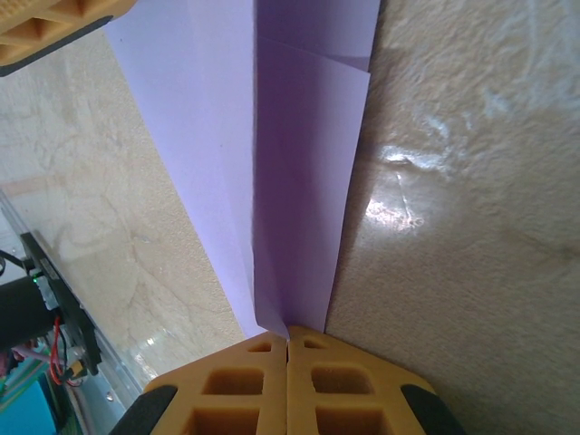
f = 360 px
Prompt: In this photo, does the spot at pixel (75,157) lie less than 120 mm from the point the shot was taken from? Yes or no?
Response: no

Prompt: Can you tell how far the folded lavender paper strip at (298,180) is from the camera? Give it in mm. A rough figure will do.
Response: Close to 73 mm.

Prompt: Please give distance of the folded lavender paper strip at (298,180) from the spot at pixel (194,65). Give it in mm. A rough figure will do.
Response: The distance is about 42 mm.

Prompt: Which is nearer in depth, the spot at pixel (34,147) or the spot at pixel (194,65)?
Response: The spot at pixel (194,65) sits closer.

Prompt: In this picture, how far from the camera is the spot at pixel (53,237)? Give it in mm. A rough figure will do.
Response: I'd say 314 mm.

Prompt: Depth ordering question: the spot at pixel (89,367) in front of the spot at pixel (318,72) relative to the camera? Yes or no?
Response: no

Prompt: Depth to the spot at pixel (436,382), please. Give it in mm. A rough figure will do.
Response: About 65 mm from the camera.

